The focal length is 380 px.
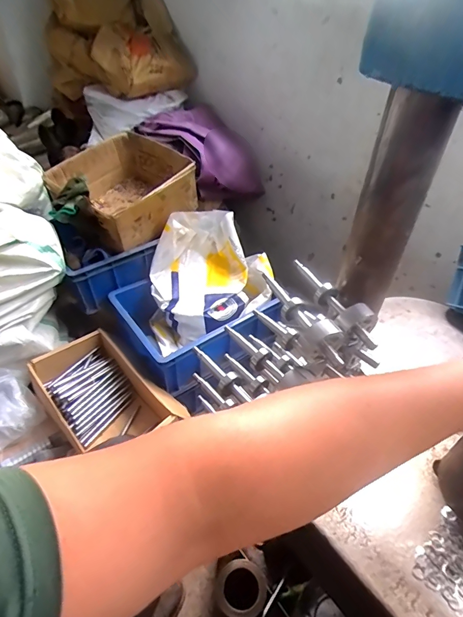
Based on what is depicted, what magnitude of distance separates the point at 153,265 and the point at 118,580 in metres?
0.867

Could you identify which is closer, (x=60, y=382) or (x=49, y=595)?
(x=49, y=595)

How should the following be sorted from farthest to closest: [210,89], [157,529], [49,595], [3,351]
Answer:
[210,89] → [3,351] → [157,529] → [49,595]

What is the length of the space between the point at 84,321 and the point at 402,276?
93.7 cm

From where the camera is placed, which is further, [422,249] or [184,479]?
[422,249]

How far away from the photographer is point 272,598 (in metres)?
0.713

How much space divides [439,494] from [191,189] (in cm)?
86.9

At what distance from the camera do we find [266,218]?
1406 mm

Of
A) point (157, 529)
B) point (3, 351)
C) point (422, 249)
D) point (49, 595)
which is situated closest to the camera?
point (49, 595)

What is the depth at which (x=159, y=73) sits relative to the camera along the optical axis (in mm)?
1238

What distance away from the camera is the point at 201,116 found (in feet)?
4.515

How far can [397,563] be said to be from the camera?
42.9cm

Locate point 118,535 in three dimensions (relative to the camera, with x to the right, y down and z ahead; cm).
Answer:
(-5.9, 11.9, 19.8)

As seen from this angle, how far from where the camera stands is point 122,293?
1.016 meters

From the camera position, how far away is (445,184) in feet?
3.044

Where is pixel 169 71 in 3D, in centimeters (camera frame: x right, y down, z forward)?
(-21.1, -80.3, 128.0)

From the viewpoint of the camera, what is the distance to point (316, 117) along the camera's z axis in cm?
109.9

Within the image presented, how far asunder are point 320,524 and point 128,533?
33.8 centimetres

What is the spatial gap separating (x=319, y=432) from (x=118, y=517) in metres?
0.130

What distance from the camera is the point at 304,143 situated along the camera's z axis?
1.177 meters

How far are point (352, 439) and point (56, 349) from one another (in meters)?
0.864

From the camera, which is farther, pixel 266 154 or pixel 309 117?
pixel 266 154

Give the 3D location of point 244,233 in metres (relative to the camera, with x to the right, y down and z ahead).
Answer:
(0.053, -0.297, 1.484)
